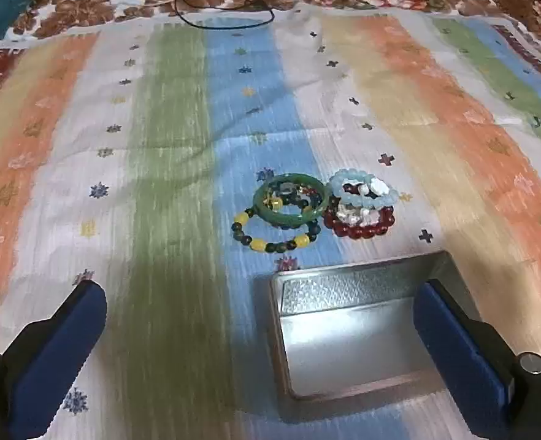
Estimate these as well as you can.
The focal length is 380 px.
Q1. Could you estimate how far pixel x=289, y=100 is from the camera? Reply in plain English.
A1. Estimated at 49.3cm.

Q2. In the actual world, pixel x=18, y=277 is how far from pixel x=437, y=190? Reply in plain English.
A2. Just about 45.1cm.

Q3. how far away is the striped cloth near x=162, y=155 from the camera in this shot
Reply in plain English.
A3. Looks like 42.6cm.

